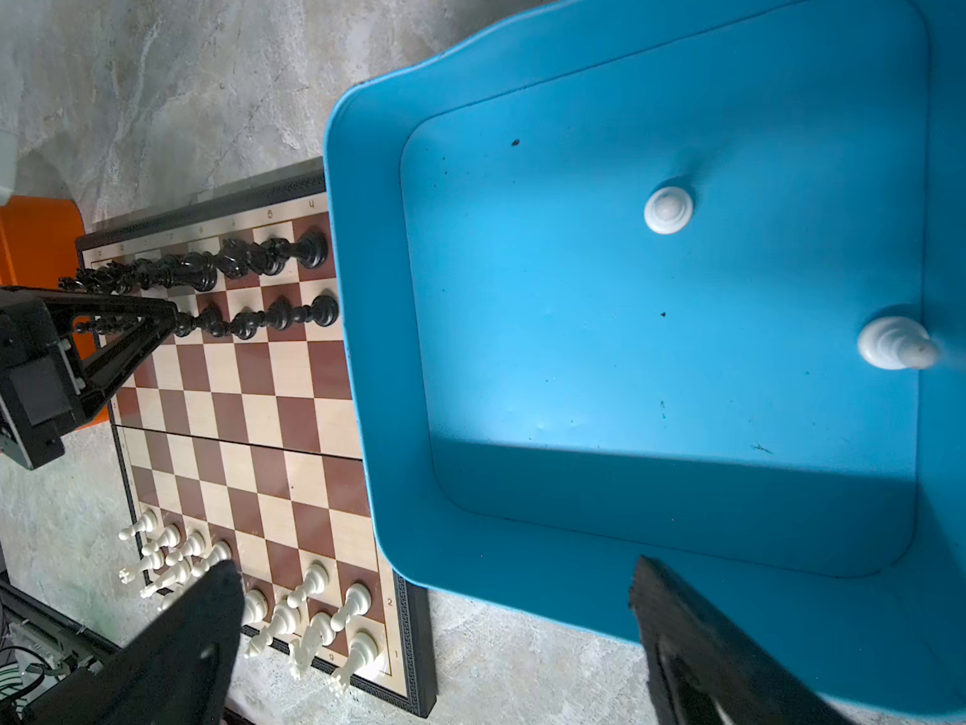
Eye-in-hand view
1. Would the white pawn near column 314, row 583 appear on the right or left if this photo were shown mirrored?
Right.
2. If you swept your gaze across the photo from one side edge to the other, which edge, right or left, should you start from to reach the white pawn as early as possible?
Left.
